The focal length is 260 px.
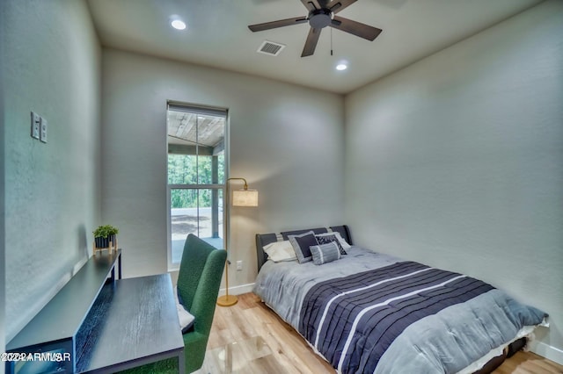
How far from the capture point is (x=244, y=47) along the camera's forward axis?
285 cm

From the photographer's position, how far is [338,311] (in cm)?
209

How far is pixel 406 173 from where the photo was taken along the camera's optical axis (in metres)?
3.34

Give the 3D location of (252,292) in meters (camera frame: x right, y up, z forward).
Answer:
(-0.40, -1.43, 3.51)

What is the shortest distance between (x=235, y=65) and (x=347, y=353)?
3236mm

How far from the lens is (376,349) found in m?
1.70

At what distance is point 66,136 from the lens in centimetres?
165

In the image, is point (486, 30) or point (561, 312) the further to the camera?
point (486, 30)

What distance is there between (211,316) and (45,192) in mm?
1101

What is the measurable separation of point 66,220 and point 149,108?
1.79 metres

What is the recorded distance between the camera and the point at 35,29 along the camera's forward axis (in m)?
1.21

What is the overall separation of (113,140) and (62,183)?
144 cm

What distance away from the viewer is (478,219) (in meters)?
2.61

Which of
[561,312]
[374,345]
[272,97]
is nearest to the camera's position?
[374,345]

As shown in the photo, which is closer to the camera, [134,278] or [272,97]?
[134,278]

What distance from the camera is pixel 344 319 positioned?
78.8 inches

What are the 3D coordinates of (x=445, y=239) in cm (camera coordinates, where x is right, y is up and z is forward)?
(183, -58, 290)

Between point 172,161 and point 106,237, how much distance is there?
1.32 m

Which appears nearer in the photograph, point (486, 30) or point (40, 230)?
point (40, 230)

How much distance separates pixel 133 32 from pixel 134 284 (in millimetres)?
2365

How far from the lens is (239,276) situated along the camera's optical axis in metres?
3.48

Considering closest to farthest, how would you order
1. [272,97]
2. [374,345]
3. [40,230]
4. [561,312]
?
[40,230] → [374,345] → [561,312] → [272,97]

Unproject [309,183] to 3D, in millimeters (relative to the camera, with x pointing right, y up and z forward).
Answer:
(424, 61, 3975)
